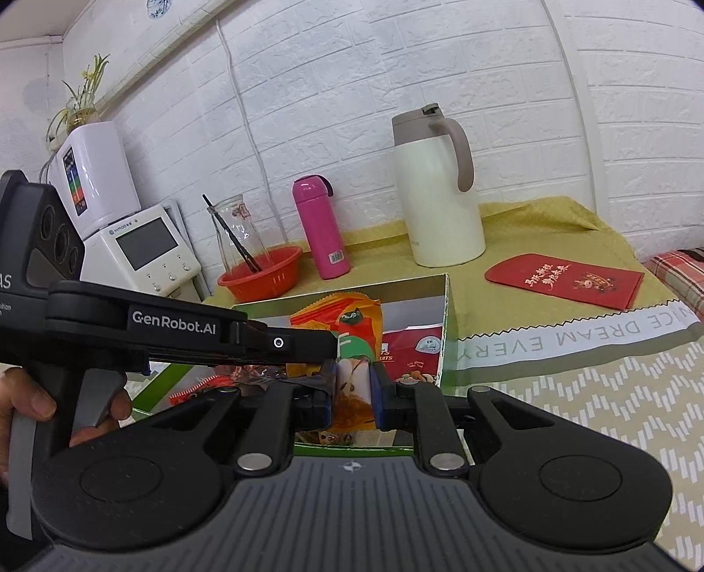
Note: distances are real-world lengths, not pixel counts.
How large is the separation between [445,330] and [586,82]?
57.1cm

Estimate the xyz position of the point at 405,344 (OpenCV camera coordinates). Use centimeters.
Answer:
(5.3, 5.9, 32.4)

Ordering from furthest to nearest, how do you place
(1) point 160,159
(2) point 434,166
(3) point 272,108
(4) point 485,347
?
1. (1) point 160,159
2. (3) point 272,108
3. (2) point 434,166
4. (4) point 485,347

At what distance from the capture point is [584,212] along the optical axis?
49.3cm

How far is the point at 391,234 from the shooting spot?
642 mm

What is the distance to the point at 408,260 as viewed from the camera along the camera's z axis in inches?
23.46

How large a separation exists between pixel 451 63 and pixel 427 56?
46 mm

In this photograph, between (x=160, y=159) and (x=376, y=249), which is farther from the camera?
(x=160, y=159)

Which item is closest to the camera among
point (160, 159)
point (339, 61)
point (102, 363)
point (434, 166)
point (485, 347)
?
point (102, 363)

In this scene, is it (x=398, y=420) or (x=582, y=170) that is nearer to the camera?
(x=398, y=420)

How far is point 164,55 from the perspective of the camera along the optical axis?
0.57 metres

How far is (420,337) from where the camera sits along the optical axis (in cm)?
32.4

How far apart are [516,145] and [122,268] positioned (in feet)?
2.80

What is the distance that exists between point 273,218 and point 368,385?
0.64 m

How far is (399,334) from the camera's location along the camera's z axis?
0.34m

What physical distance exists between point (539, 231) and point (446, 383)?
0.46m

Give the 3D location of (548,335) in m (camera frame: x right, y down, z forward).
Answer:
(0.188, 0.047, 0.275)

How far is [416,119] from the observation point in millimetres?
451

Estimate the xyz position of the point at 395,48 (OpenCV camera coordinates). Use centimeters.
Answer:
(7.9, -44.2, 49.1)

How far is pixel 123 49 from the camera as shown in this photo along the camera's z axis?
0.59m

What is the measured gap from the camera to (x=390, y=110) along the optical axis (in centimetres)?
54.9

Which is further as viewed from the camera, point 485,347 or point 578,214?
point 578,214

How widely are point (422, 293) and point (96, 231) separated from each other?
77.7cm
